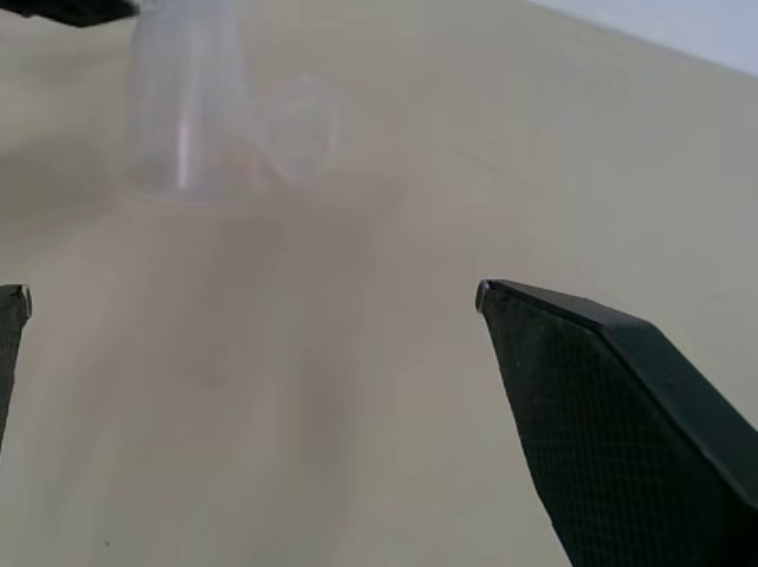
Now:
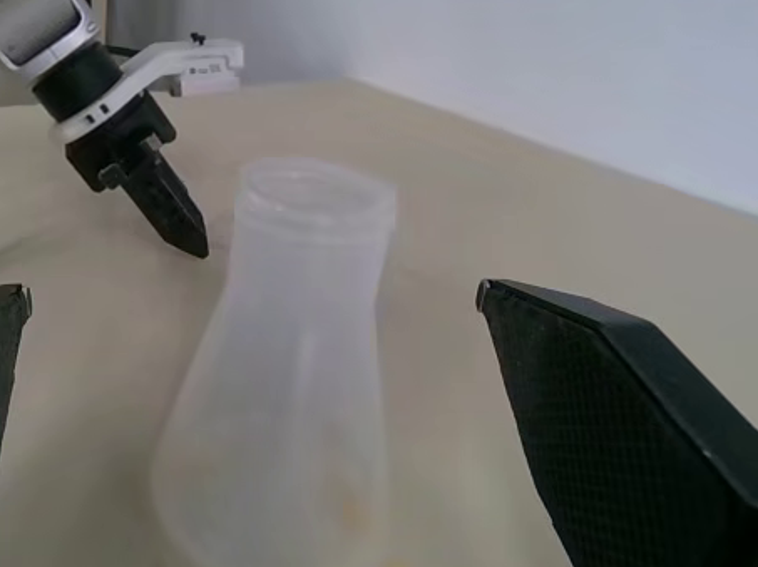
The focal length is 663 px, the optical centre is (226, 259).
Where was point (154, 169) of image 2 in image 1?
moved
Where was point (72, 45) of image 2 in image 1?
moved
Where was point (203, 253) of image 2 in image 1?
moved
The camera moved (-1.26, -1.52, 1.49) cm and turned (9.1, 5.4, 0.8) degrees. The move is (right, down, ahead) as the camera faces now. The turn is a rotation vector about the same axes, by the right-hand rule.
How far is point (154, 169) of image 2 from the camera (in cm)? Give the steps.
In image 1: it moved, so can't triangulate
Depth by eye ≈ 35.6 cm
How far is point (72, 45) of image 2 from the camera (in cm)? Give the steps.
In image 1: it moved, so can't triangulate
Depth by eye ≈ 32.9 cm
